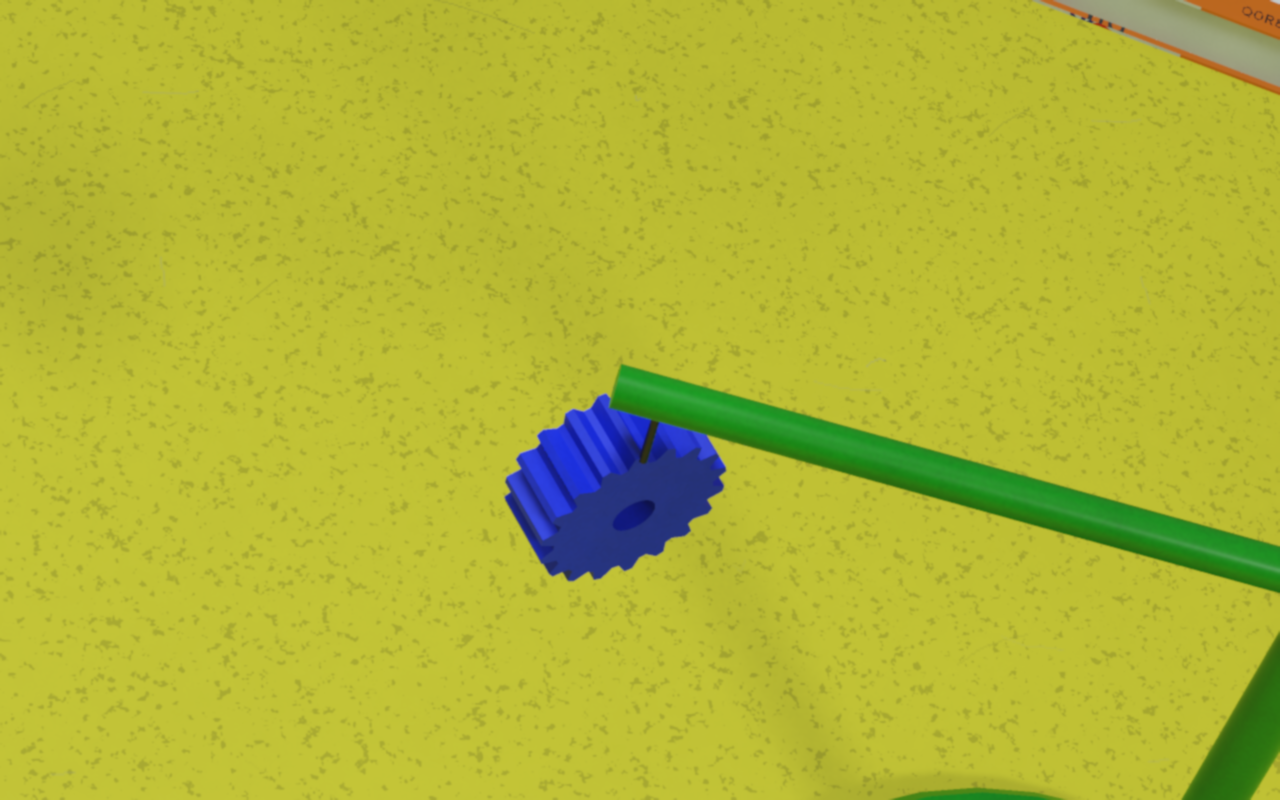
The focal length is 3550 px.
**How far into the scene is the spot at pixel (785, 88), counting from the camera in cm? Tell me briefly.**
The depth of the spot at pixel (785, 88) is 91.7 cm.

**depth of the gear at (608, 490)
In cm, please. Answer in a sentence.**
The estimated depth of the gear at (608, 490) from the camera is 59.9 cm.

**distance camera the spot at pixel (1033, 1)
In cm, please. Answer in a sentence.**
In camera coordinates, the spot at pixel (1033, 1) has a depth of 95.3 cm.

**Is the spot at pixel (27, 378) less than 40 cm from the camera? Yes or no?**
No.

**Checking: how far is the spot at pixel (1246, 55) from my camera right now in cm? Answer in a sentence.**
The spot at pixel (1246, 55) appears at a camera distance of 94.5 cm.

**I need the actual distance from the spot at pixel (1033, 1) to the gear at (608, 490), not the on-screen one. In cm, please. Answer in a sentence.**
The 3D distance between the spot at pixel (1033, 1) and the gear at (608, 490) comes to 39.1 cm.

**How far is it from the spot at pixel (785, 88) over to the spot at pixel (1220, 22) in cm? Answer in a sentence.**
Measured in 3D, the distance from the spot at pixel (785, 88) to the spot at pixel (1220, 22) is 12.0 cm.

